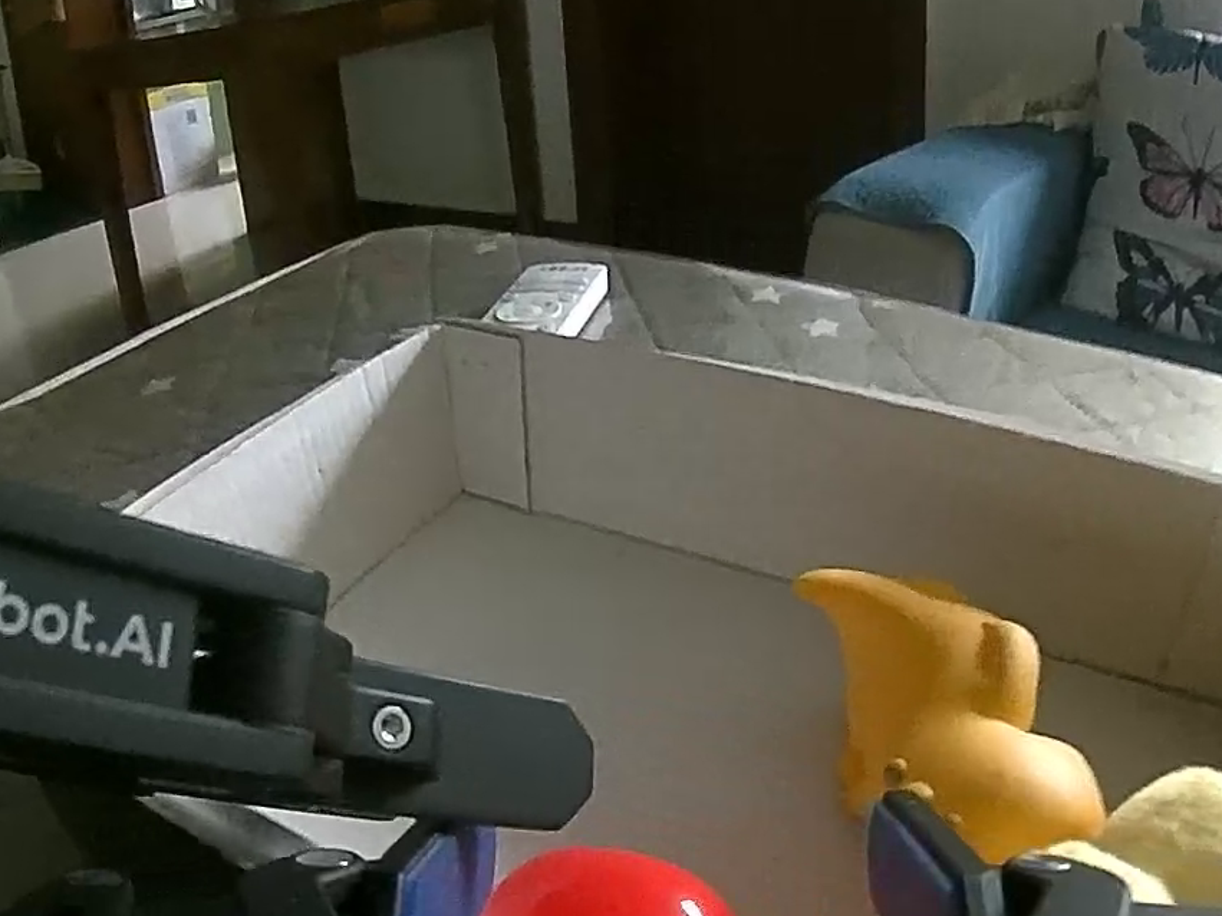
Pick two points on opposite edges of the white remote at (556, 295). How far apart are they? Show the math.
Physical size ≈ 5.0 cm
Edge pixels: (509, 288), (604, 304)
Apparent size = √((604 - 509)² + (304 - 288)²) = 96 px
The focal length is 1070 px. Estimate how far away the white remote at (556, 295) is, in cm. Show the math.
Depth = focal length · physical size / apparent size = 1070 · 5.0 / 96 = 55.7 cm
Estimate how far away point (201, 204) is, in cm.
359.3
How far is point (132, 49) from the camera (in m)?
2.019
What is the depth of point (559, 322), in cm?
49.2
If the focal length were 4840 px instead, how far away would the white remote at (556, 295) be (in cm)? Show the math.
Depth = focal length · physical size / apparent size = 4840 · 5.0 / 96 = 252.1 cm
